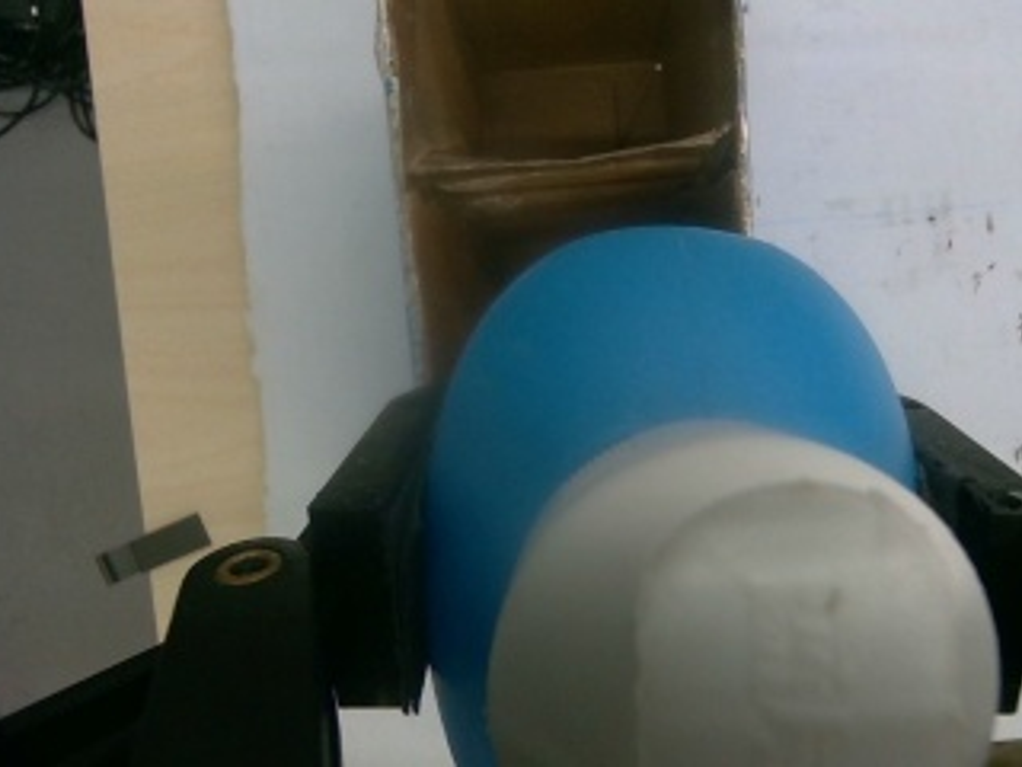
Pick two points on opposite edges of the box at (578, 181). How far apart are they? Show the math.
Real span: about 10.4 cm
Edges: (400, 190), (744, 174)
Span in pixels = sqrt((744 - 400)^2 + (190 - 174)^2) = 344 px
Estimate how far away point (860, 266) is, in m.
0.373
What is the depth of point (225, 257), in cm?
39.1
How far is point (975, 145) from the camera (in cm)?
37.0
